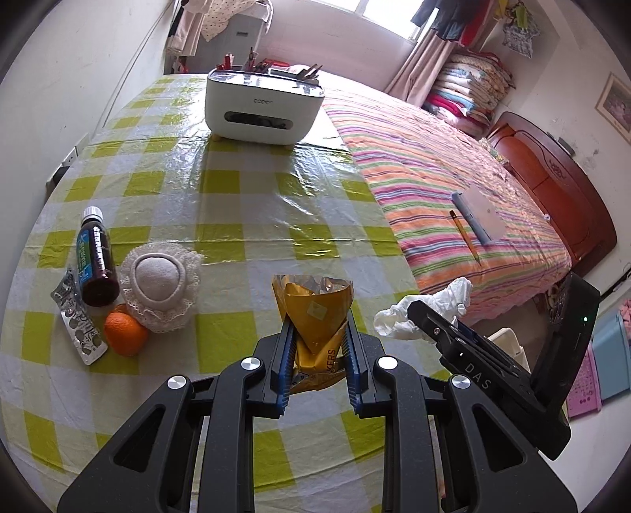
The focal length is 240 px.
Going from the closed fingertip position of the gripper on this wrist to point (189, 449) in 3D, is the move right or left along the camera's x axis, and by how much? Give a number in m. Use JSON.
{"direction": "left", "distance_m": 0.037}

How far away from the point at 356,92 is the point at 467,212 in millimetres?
791

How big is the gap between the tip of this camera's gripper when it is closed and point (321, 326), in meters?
0.038

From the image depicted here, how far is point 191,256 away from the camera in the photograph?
19.7 cm

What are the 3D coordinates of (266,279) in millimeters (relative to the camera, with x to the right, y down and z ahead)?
(-51, 21, 246)

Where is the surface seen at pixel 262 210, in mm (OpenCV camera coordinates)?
(-69, -62, 302)

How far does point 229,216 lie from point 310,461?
0.274 metres

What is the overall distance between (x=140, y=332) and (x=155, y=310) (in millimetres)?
23

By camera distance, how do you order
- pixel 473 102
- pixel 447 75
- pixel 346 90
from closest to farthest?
pixel 346 90
pixel 473 102
pixel 447 75

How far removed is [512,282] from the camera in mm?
535

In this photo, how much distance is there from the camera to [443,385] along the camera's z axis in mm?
68

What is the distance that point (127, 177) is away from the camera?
0.258m

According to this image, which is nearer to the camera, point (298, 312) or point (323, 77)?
point (298, 312)

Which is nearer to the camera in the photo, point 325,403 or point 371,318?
point 325,403

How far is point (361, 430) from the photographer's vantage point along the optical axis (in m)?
0.181

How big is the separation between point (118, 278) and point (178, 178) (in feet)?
0.552

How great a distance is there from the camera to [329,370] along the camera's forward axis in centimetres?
8.6

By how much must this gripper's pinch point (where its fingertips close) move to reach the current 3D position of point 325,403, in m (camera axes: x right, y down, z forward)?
(0.008, 0.094, 0.059)

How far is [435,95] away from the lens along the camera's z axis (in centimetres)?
203.0

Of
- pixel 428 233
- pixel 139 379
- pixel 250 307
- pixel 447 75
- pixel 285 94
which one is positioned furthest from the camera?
pixel 447 75

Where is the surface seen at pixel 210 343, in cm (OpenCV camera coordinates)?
(-9.3, 7.3, 18.9)

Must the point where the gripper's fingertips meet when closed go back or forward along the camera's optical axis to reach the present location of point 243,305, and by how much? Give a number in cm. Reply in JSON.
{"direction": "forward", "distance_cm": 9.1}

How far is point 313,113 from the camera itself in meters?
0.356

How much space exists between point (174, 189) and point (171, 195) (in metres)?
0.013

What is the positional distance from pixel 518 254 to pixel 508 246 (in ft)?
0.243

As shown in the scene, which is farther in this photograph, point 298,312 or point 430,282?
point 430,282

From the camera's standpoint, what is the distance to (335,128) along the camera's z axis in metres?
0.606
